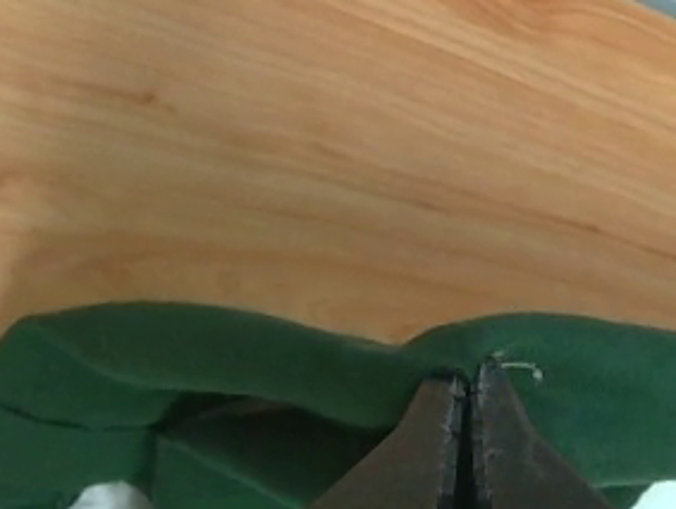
From the lens, the spot at (x=572, y=304) is about 34.9 cm away.
The spot at (x=634, y=194) and the spot at (x=58, y=192) differ in depth, and the closer of them is the spot at (x=58, y=192).
The distance between the lens and the spot at (x=51, y=58) is 28.5 cm.
